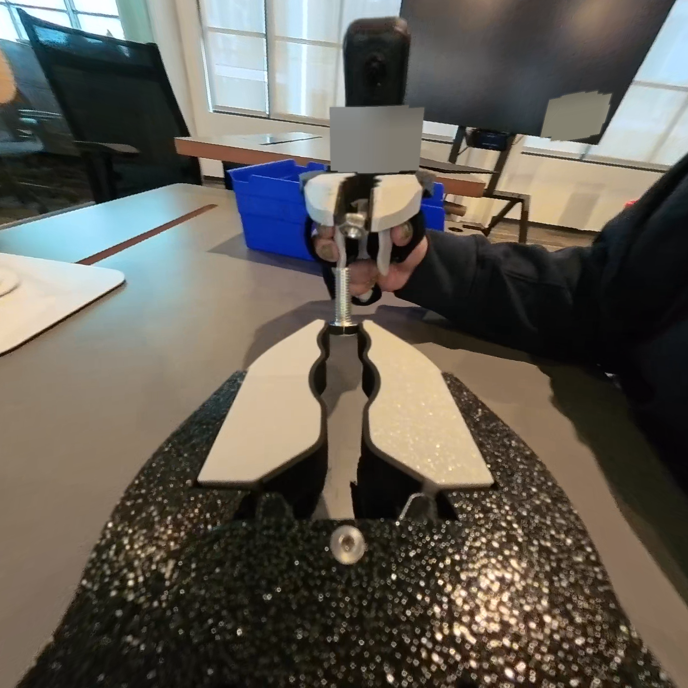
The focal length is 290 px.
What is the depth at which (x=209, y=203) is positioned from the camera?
2.042 feet

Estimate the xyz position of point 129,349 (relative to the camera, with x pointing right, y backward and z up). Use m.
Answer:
(-0.180, -0.242, -0.005)

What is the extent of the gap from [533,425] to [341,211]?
0.21 m

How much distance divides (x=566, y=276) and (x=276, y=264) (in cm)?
33.8

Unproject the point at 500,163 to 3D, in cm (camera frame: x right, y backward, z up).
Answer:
(130.9, -241.6, 150.7)

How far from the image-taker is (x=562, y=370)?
0.937ft

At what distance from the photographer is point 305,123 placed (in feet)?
11.32

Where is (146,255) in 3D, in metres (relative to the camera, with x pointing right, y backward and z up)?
(-0.264, -0.385, 0.118)

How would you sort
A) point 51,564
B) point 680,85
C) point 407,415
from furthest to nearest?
point 680,85 > point 51,564 > point 407,415

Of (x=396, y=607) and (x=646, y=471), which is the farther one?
(x=646, y=471)

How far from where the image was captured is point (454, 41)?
78.67 inches

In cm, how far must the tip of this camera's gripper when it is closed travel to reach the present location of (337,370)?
11.1

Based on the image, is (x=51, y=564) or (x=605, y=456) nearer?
(x=51, y=564)

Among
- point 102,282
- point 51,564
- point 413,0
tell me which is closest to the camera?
point 51,564

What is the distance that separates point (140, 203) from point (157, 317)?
43.8 centimetres

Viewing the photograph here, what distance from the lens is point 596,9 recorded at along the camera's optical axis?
1.85 meters

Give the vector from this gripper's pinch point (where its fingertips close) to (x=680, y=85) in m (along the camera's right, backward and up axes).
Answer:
(3.288, -2.679, 2.516)

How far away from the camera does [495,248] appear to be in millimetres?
285

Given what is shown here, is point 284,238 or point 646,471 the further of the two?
point 284,238

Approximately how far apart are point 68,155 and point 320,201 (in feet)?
11.89

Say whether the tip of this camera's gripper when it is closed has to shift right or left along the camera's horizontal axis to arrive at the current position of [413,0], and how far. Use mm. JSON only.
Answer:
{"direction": "right", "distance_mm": 460}

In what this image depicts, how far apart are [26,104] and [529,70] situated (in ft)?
12.74

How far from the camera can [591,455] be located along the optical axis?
208 millimetres

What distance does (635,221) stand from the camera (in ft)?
0.79

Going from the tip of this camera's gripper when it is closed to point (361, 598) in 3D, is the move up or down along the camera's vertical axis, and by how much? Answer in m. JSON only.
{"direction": "down", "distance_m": 0.048}

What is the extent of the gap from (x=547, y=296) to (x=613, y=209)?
464.7cm

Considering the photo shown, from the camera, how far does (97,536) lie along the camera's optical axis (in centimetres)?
13.8
